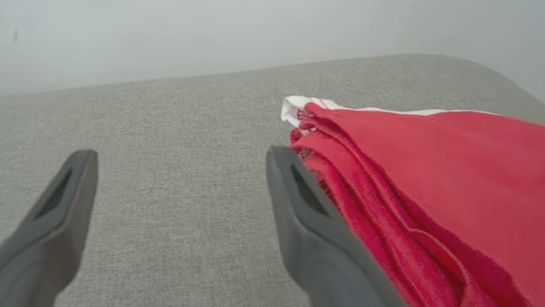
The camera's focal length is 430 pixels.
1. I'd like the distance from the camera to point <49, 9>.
0.480m
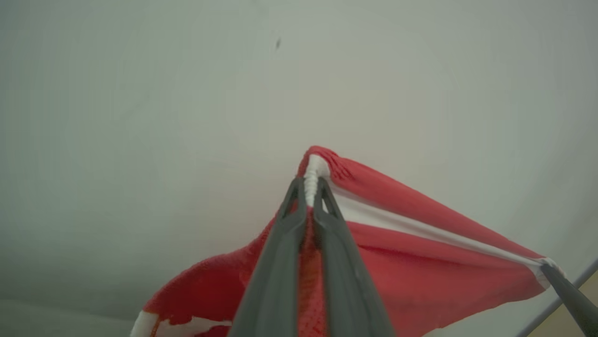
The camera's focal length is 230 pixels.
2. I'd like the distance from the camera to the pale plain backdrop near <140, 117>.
0.218m
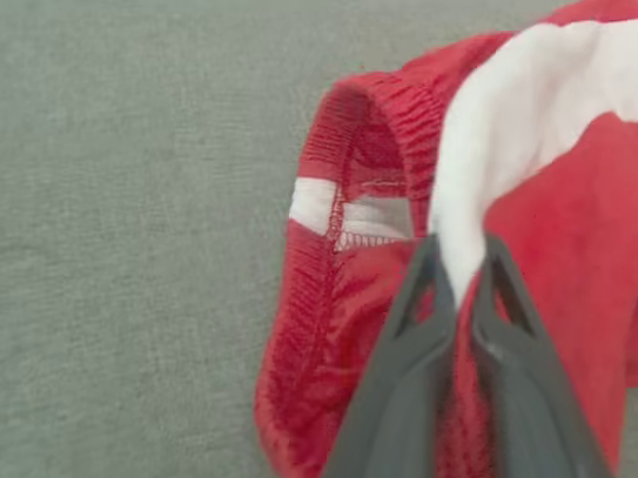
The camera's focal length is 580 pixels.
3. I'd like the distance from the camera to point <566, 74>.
0.152m
